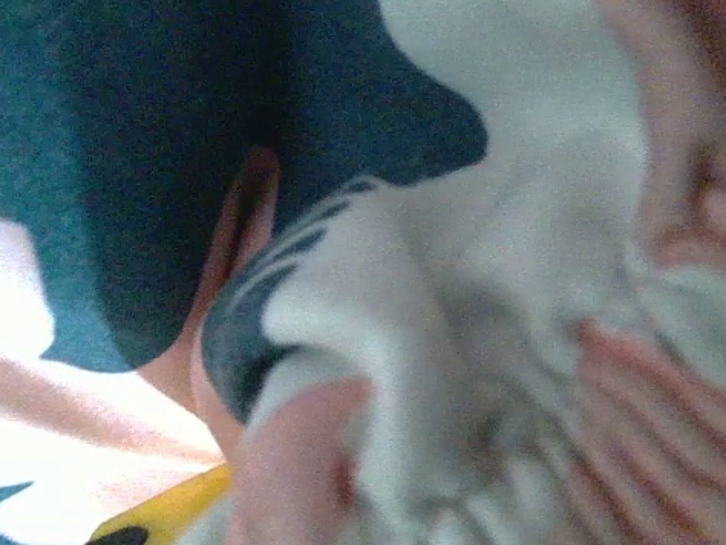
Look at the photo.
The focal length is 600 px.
1. Is the point at column 204, row 182 more distant from the camera than 5 cm? True or false?
true
2. What depth would a depth sensor at the camera report for the point at column 676, row 86, in centimeters?
7.9
3. What's the distance to the point at column 282, row 5 from the camera position, in centimeters?
8.7
4. Compute the depth of the point at column 184, row 282 in camera coordinates. Report lengths in centimeters.
10.4
5. How far is the point at column 475, row 97 from where the picture was taken, in centimeters?
8.7
6. What's the depth of the point at column 273, row 135 in this frame, in centimeters?
9.8
7. I want to know how far the point at column 676, row 86 is from the point at column 204, row 182. Report lengths in centimeters.
7.2
